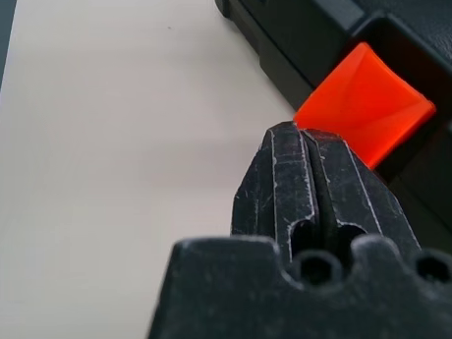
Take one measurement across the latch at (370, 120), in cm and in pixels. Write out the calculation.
Physical size ≈ 2.8 cm
Opposite edges: (325, 79), (398, 145)
Size in the image = √((398 − 325)² + (145 − 79)²) = 98 px
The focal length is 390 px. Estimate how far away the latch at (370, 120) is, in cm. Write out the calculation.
Distance from the camera = focal length × physical size ÷ size in the image = 390 × 2.8 ÷ 98 = 11.1 cm
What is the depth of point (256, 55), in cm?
17.8
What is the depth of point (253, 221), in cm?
6.5
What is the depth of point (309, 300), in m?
0.054
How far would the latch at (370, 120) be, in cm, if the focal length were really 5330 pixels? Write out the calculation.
Distance from the camera = focal length × physical size ÷ size in the image = 5330 × 2.8 ÷ 98 = 152.3 cm
